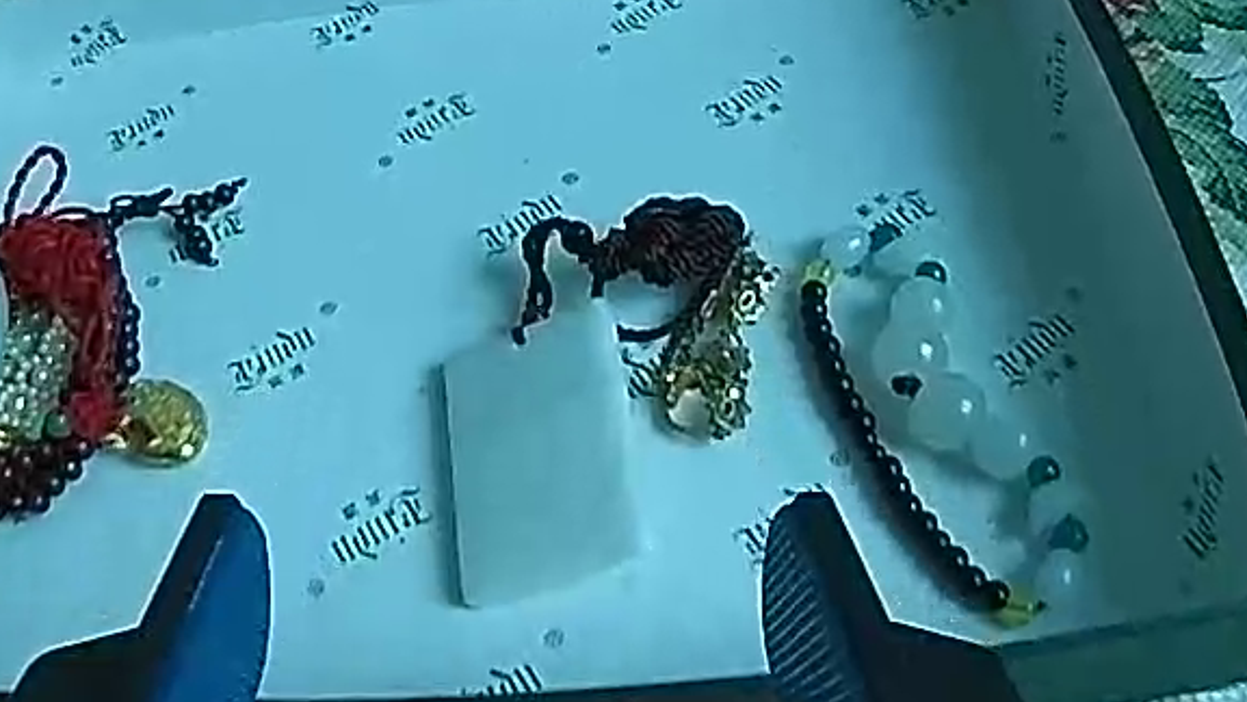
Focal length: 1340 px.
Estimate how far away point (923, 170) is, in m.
0.28
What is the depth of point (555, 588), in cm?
22.4
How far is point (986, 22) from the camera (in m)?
0.31
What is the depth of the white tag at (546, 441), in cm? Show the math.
Actual size: about 3.3 cm
Endpoints: (448, 451), (625, 434)
Size in pixels = sqrt((625 - 448)^2 + (451 - 434)^2) = 178 px
Distance = focal length * actual size / size in pixels = 1340 * 3.3 / 178 = 24.8 cm
